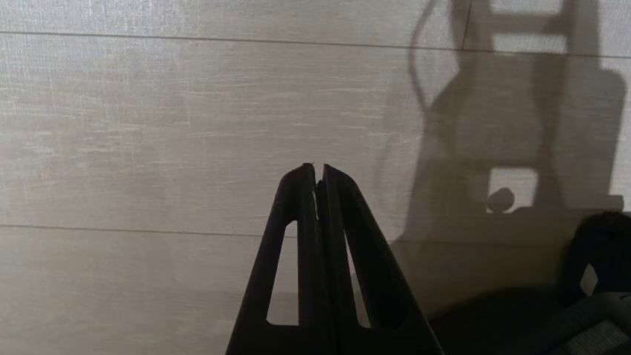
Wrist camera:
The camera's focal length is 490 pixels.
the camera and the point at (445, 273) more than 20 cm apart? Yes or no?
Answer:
yes
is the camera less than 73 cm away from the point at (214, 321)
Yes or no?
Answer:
yes
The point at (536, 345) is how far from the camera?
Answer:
35.4 cm, roughly.
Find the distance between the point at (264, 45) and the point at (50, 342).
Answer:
Roughly 42.6 cm in a straight line.
